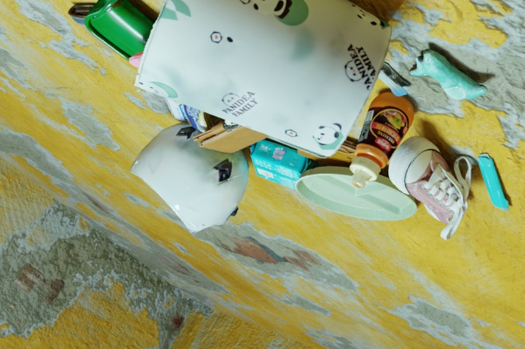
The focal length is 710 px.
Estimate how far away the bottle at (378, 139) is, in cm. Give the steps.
Edge pixels: (393, 94), (359, 188)
Actual size across the line of sight ~ 14.3 cm
Size in pixels = sqrt((393 - 359)**2 + (188 - 94)**2) = 100 px
Depth = focal length * actual size / size in pixels = 710 * 14.3 / 100 = 101.5 cm
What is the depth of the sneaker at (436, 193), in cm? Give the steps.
Edge pixels: (401, 143), (464, 213)
Actual size across the line of sight ~ 14.7 cm
Size in pixels = sqrt((464 - 401)**2 + (213 - 143)**2) = 94 px
Depth = focal length * actual size / size in pixels = 710 * 14.7 / 94 = 111.0 cm
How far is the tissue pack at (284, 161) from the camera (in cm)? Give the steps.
Edge pixels: (249, 148), (307, 170)
Actual size across the line of sight ~ 12.1 cm
Size in pixels = sqrt((307 - 249)**2 + (170 - 148)**2) = 62 px
Depth = focal length * actual size / size in pixels = 710 * 12.1 / 62 = 138.6 cm
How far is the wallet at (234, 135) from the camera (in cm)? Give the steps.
Edge pixels: (194, 138), (266, 136)
Actual size across the line of sight ~ 13.2 cm
Size in pixels = sqrt((266 - 194)**2 + (138 - 136)**2) = 72 px
Depth = focal length * actual size / size in pixels = 710 * 13.2 / 72 = 130.2 cm
